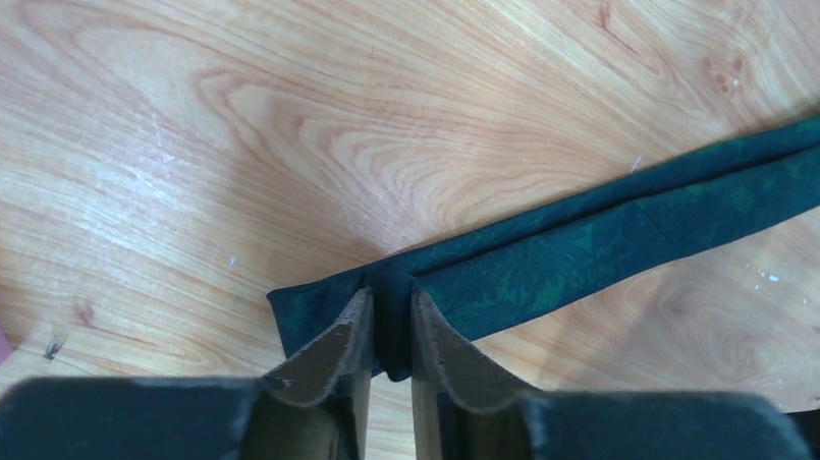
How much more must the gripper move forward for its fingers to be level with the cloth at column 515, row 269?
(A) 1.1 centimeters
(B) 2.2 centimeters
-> B
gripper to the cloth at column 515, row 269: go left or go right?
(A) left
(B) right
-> B
